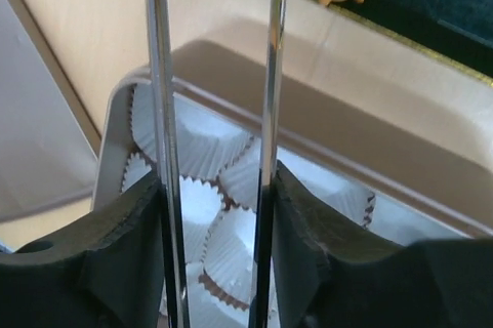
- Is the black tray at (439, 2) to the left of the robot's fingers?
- no
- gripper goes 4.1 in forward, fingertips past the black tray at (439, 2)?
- yes
